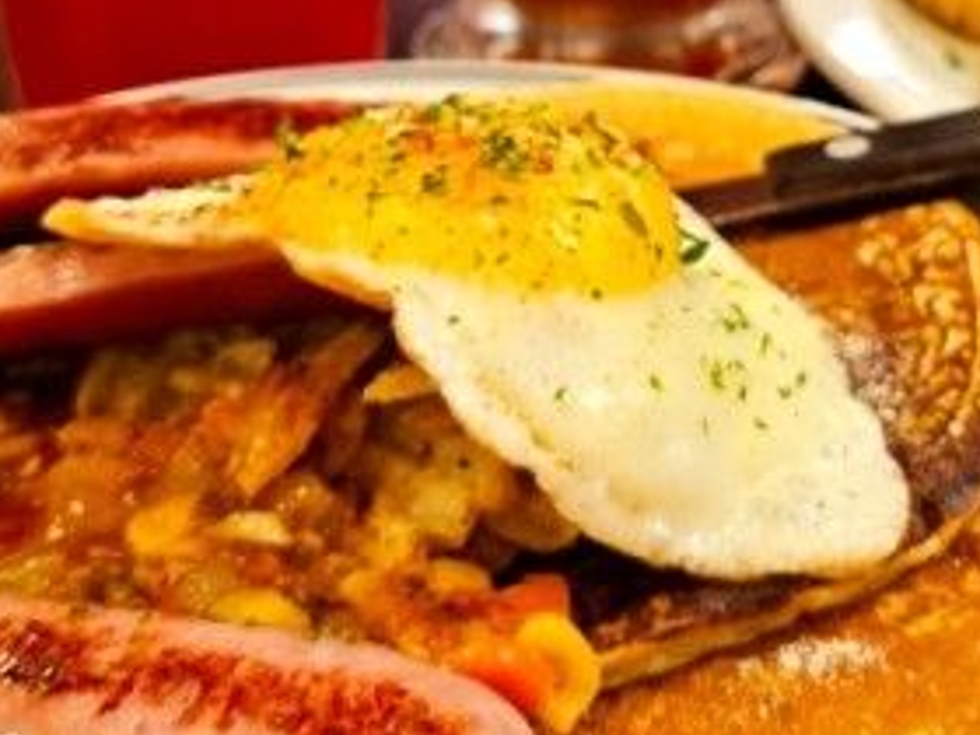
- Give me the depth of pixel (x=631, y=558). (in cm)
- Around 46.2 cm.
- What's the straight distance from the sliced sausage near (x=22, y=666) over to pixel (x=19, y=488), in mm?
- Roughly 53 mm.
